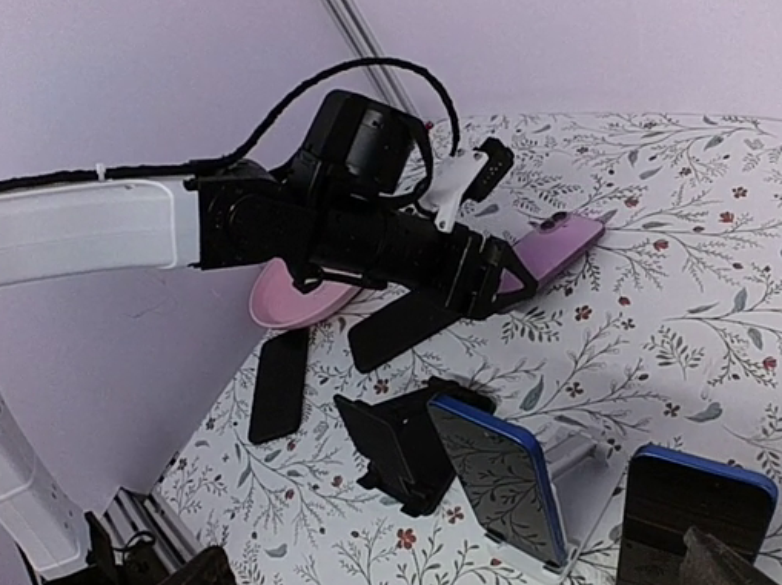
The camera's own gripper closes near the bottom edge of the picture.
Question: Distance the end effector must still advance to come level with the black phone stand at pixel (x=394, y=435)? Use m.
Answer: 0.217 m.

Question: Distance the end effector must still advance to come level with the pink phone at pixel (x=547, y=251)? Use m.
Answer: 0.411 m.

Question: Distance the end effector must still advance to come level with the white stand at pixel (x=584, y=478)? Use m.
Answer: 0.217 m.

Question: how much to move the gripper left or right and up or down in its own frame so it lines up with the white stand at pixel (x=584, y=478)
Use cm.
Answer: Right 9.8 cm, then down 18.2 cm.

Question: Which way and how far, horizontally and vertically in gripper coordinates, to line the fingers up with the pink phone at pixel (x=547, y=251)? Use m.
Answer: Right 0.092 m, then down 0.072 m.

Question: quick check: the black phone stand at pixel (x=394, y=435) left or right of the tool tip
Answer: Left.

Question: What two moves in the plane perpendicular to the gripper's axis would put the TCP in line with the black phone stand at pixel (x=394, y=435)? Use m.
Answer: Left 0.040 m, then down 0.138 m.

